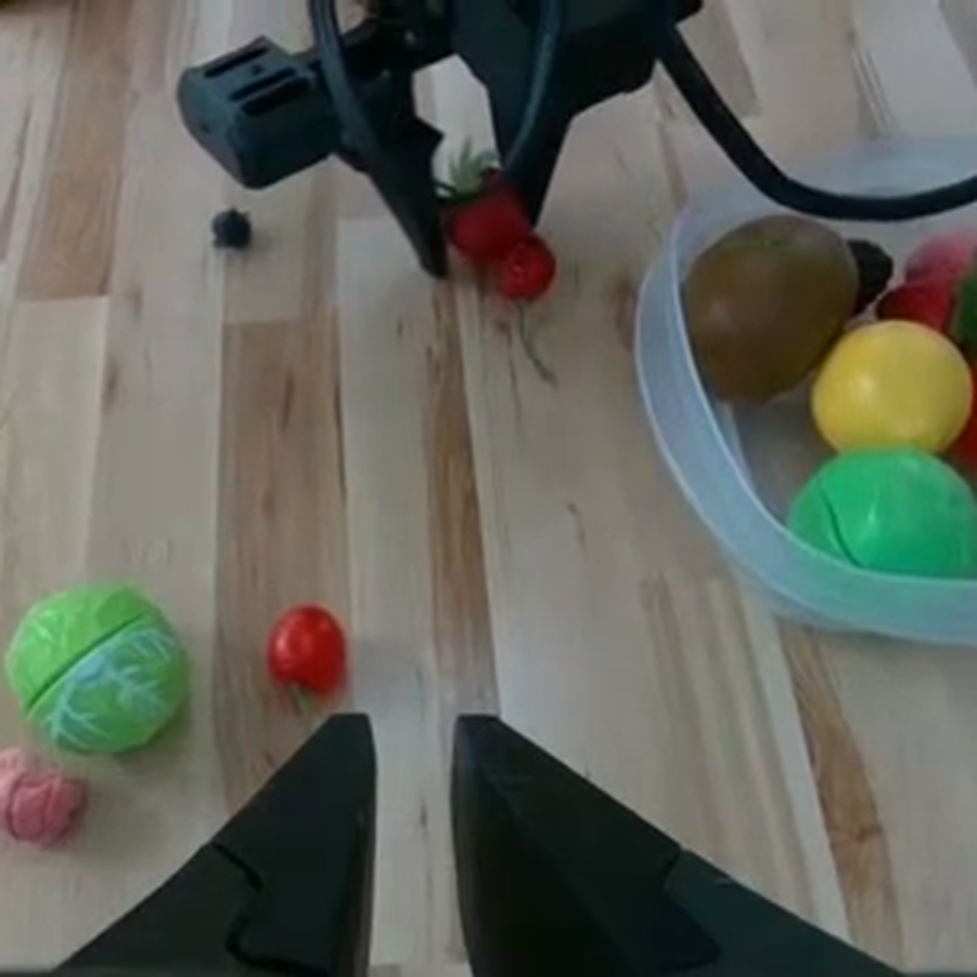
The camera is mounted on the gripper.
### If a robot asked for the item further left, in the camera's view, chose wrongly, which did it take, the green leafy ball @ (x=94, y=654) or the lemon @ (x=895, y=371)?
The lemon

### Shove the green leafy ball @ (x=94, y=654) away from the lemon @ (x=895, y=371): does it go right or left in this picture?
Left

